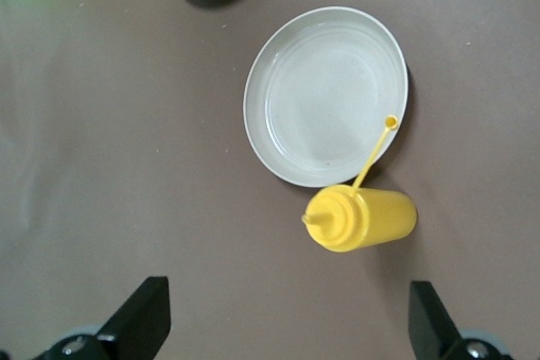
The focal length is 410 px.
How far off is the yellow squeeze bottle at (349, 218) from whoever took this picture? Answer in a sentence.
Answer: It's about 27.6 cm away.
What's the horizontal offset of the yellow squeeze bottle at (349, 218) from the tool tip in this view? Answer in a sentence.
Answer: That's 3.2 cm to the right.
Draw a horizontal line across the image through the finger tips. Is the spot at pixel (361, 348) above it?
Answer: No.
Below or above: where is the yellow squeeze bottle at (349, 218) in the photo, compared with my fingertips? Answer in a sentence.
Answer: In the photo, the yellow squeeze bottle at (349, 218) is above the fingertips.
